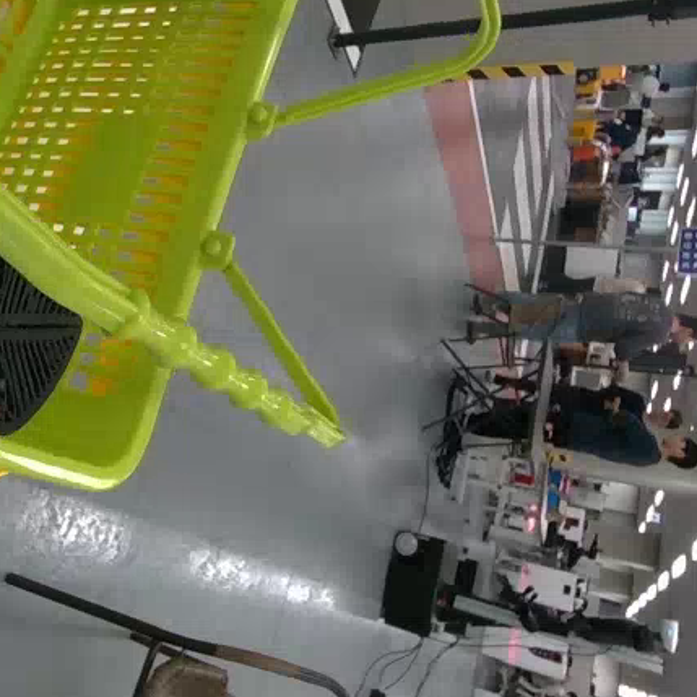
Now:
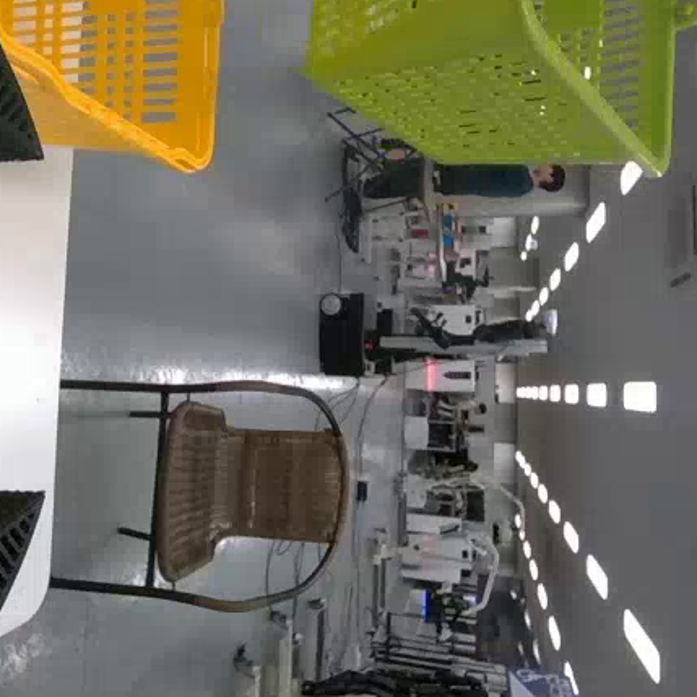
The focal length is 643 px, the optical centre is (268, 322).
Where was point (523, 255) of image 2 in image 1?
[643, 527]
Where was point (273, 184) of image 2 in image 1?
[366, 402]
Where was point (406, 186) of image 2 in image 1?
[514, 430]
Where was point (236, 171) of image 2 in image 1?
[327, 383]
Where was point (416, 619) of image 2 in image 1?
out of view
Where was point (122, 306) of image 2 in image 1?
[158, 508]
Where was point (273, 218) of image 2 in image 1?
[359, 438]
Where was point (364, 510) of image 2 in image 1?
out of view
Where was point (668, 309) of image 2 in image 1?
out of view
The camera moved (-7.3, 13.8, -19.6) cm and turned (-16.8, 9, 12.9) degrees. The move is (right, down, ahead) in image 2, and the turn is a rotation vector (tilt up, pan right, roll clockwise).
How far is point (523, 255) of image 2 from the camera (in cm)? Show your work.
Match in image 1: (643, 527)
Lens distortion: small
With the camera's turn undone = (643, 527) rotated by (16.8, -9, -12.9) degrees = (522, 257)
Disparity in y = 257 - 255 = 2 px, too small to triangulate
Depth by eye ≈ 851.8 cm
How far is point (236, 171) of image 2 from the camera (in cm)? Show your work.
Match in image 1: (327, 383)
Lens distortion: small
With the camera's turn undone = (327, 383) rotated by (16.8, -9, -12.9) degrees = (217, 190)
Disparity in x = 217 - 236 = -19 px
Pixels from centre = 217 - 268 = -51 px
Depth = (focal length * move right - pixels from centre * move ahead) / disparity = (643 * (-7.3) - (-51) * (-19.6)) / (-19) = (-4693.9 - 999.6) / (-19) = -5693.5 / (-19) = 299.7 cm
